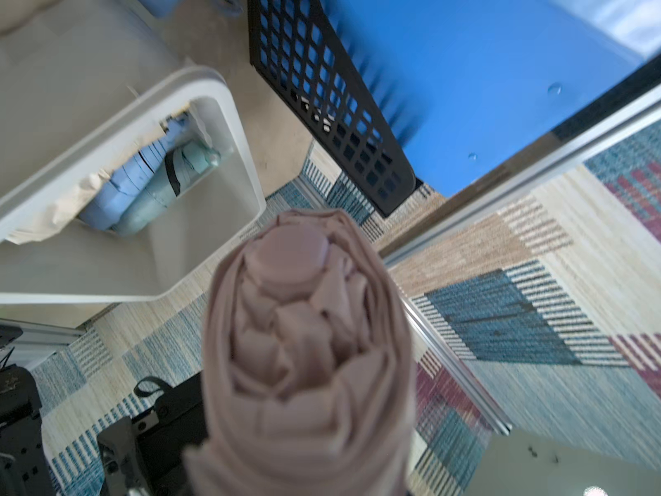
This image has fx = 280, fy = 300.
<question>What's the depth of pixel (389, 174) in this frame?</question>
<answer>30.0 cm.</answer>
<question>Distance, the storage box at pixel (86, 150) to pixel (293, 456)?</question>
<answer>17.2 cm.</answer>
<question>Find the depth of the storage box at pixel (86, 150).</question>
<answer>13.5 cm.</answer>
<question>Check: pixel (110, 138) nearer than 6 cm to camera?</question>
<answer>No.</answer>
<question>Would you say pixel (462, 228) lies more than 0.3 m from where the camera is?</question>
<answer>Yes.</answer>
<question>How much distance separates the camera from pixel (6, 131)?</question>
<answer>14.8 cm.</answer>
